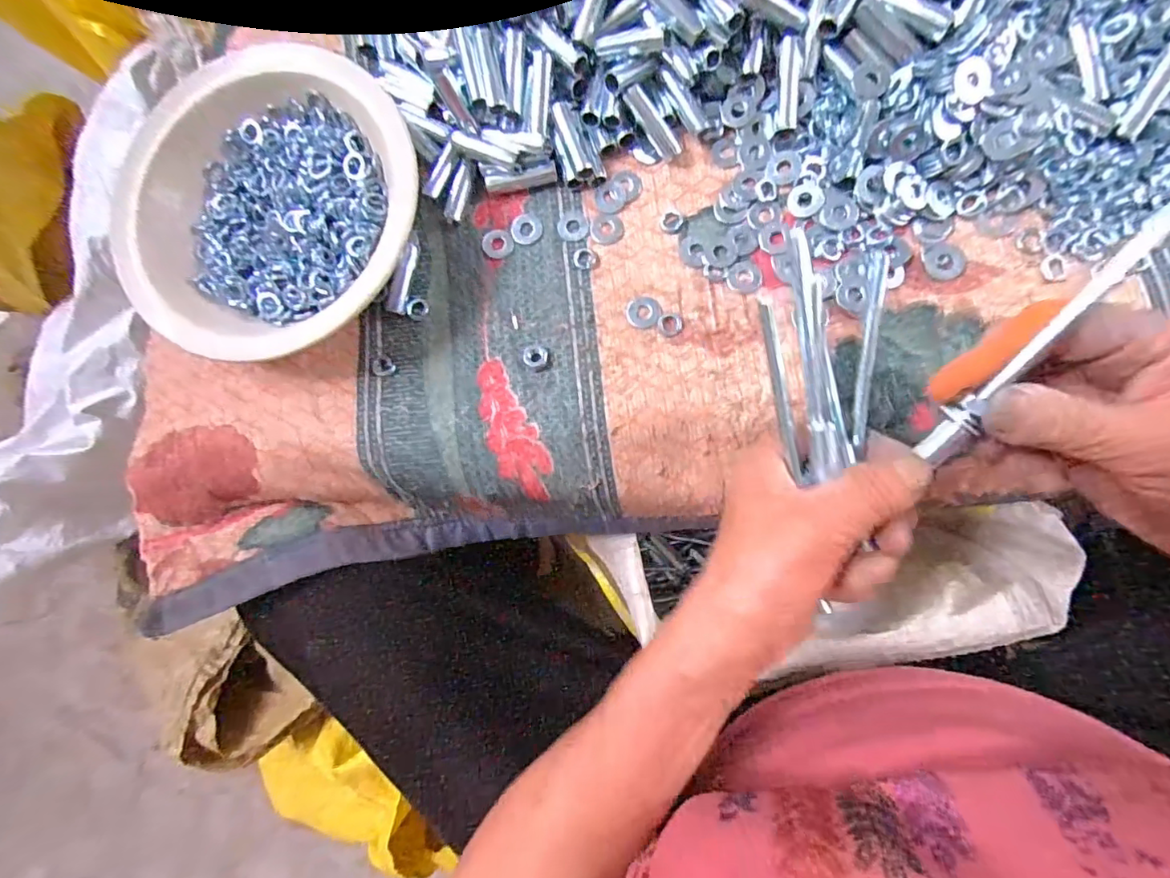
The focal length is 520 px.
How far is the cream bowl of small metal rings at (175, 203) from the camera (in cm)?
28.7
